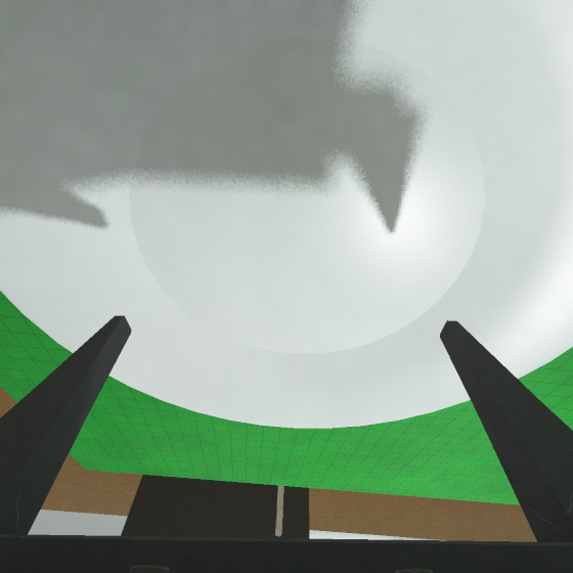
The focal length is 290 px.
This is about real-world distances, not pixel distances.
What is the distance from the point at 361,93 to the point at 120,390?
0.727 ft

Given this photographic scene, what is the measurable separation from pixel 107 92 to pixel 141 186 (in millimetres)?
28

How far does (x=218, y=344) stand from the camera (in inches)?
6.11

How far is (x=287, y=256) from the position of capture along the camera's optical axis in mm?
119

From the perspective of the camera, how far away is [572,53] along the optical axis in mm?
68

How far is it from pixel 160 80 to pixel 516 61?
92 millimetres

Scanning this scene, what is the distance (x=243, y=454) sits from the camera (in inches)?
10.68

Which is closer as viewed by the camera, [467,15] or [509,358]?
[467,15]

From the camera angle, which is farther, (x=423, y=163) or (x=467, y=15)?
(x=423, y=163)

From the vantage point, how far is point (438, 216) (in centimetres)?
10.5

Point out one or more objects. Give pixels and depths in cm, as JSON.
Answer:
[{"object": "plate", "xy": [291, 194], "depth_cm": 10.2}]

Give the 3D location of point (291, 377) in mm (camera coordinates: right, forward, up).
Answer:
(3, 167, -51)

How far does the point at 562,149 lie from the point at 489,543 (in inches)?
3.90

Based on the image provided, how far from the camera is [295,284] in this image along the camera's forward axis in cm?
12.8

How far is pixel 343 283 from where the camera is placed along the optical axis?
0.416 ft

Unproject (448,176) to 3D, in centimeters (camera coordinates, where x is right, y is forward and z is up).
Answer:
(5.3, 9.5, 3.6)

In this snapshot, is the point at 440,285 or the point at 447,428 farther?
the point at 447,428

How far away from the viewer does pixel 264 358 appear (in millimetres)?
162
